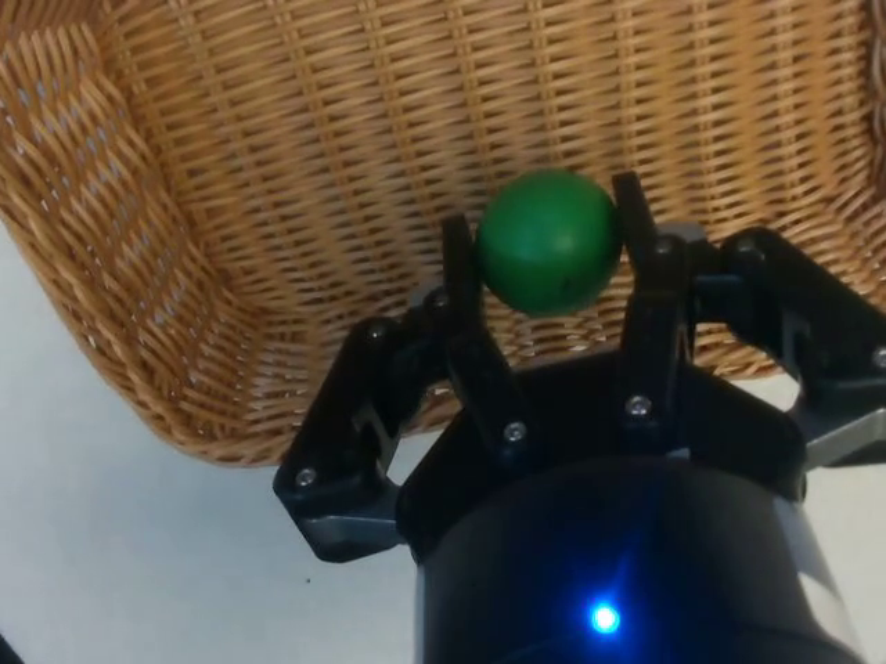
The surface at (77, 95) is 3.0 centimetres above the work surface.
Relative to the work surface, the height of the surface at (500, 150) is 1.5 centimetres.
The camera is 29.3 centimetres above the work surface.
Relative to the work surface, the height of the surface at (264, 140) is 1.5 centimetres.
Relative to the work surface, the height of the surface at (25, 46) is 3.9 centimetres.
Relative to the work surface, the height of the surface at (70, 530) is 0.0 centimetres.
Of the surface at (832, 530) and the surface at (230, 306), the surface at (230, 306) is higher.
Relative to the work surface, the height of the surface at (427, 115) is 1.5 centimetres.
